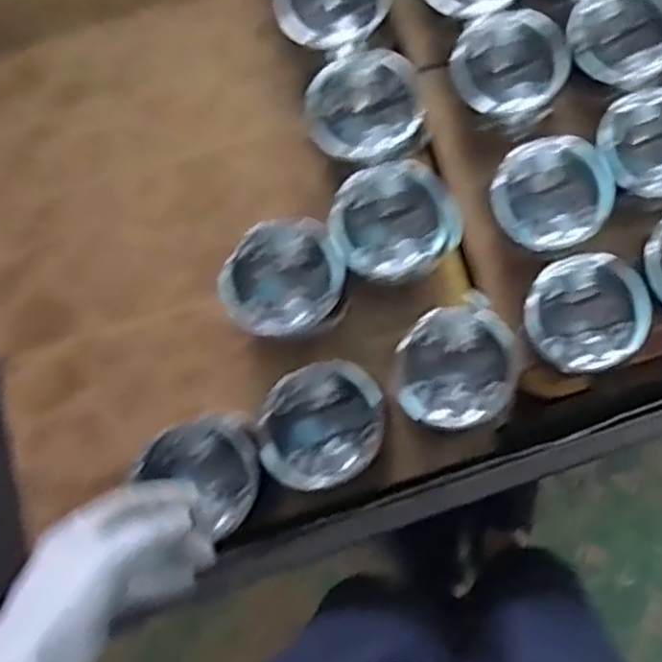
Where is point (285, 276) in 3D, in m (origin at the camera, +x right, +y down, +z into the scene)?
(-0.042, -0.060, 0.770)

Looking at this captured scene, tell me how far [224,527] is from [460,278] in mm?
338

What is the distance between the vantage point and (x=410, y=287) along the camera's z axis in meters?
0.791

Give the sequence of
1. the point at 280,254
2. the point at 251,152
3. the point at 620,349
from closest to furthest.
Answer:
the point at 620,349, the point at 280,254, the point at 251,152

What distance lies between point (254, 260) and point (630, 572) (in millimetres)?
846

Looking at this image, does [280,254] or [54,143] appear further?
[54,143]

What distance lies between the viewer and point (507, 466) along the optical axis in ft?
2.075

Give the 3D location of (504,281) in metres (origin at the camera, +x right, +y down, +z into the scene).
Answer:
(0.191, -0.055, 0.768)

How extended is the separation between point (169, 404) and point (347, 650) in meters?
0.356

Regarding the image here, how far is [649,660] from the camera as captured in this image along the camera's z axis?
112.8 cm

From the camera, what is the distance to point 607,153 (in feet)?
2.219

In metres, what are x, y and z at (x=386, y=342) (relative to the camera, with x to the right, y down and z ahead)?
(0.065, 0.009, 0.812)

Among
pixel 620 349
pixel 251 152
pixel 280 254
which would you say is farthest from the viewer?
pixel 251 152

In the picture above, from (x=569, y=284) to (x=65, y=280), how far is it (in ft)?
1.754

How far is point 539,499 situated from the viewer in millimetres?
1248

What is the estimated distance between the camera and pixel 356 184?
0.712 metres

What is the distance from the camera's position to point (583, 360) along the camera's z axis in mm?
665

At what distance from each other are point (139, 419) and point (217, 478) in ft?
0.349

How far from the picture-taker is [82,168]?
2.815 feet

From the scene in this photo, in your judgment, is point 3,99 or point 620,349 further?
point 3,99

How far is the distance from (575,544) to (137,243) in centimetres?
85.3

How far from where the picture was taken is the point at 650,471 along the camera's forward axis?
1206 mm

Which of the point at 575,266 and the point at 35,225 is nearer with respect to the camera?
the point at 575,266
